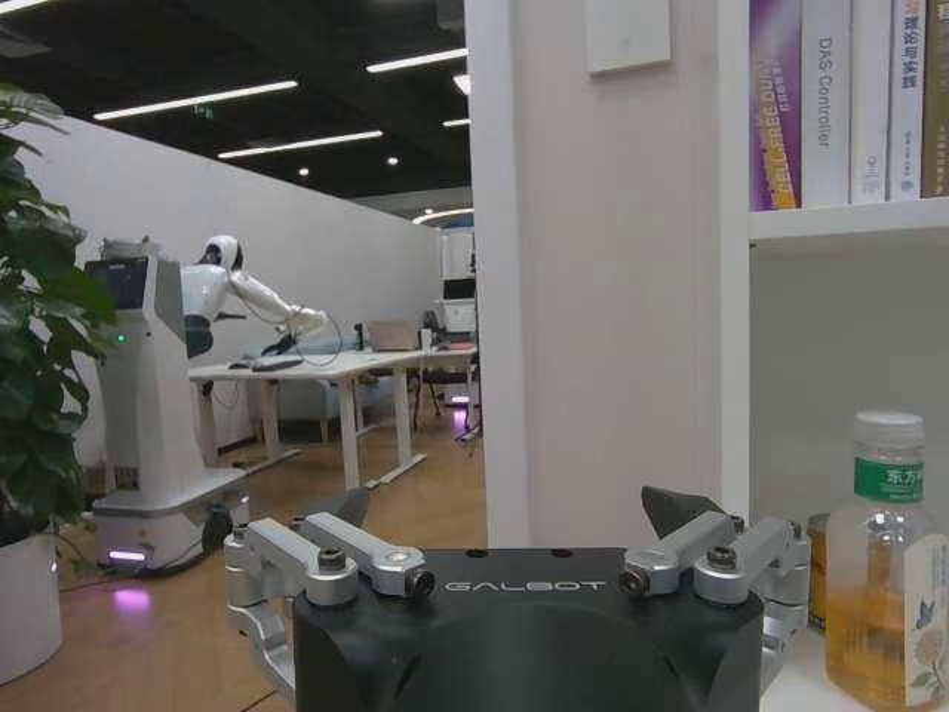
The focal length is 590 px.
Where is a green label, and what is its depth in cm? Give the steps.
Location: (884, 482)
Opposite edges: (887, 502), (890, 465)
Size in the image = sqrt((890 - 887)**2 + (502 - 465)**2) = 37 px
Actual size ~ 2.6 cm
Distance from the camera = focal length * actual size / size in the image = 590 * 2.6 / 37 = 41.5 cm
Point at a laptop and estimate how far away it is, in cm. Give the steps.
Location: (387, 334)
Opposite edges: (368, 335), (418, 335)
Size in the image = 418 - 368 = 50 px
Actual size ~ 38.3 cm
Distance from the camera = focal length * actual size / size in the image = 590 * 38.3 / 50 = 451.9 cm
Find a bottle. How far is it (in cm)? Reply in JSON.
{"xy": [884, 542], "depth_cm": 38.9}
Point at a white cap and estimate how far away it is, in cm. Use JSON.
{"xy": [878, 429], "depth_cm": 39.5}
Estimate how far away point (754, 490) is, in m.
0.624
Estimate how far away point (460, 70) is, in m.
6.311
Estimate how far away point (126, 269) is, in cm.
229.4
